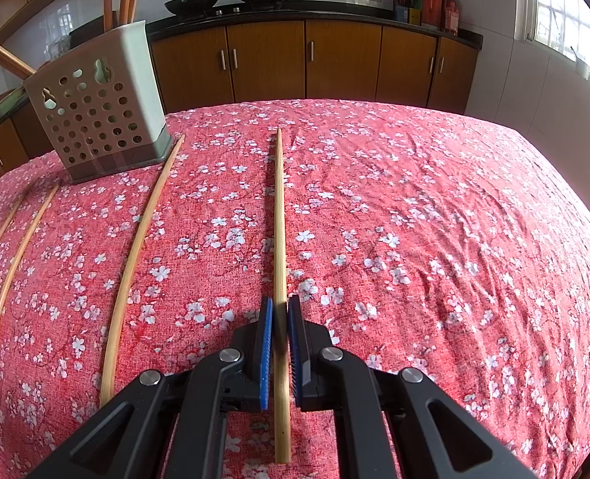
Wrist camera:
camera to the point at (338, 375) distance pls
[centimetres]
roughly 7 cm
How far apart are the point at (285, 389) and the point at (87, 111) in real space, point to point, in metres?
roughly 0.27 m
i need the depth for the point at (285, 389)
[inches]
roughly 4 in
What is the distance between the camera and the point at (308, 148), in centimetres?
roughly 24 cm
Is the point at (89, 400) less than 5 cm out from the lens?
no
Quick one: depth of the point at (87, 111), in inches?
roughly 6 in
